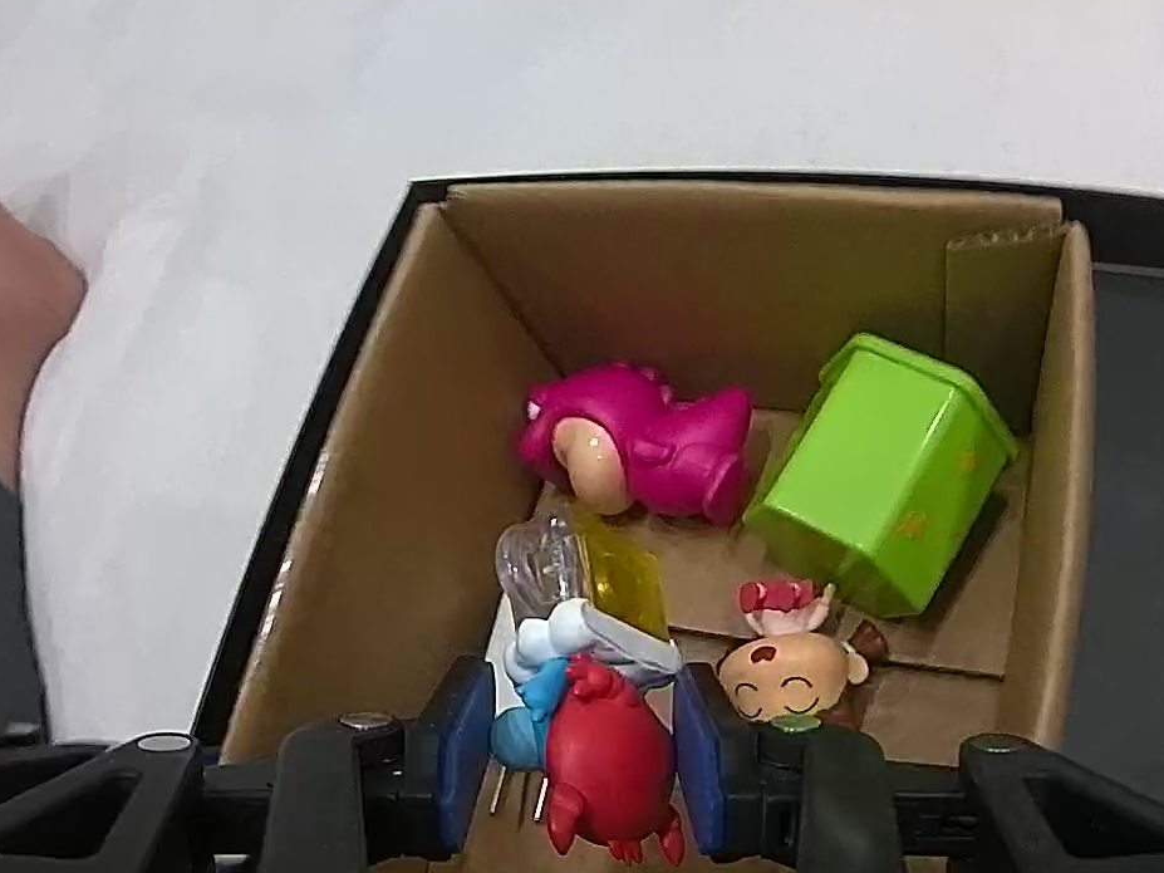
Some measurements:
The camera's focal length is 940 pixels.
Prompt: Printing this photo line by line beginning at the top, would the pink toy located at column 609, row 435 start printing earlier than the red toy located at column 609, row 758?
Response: yes

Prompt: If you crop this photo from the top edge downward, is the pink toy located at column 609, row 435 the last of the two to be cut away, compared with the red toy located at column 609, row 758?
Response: no

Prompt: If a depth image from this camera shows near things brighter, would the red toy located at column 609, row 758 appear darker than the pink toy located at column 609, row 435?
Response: no

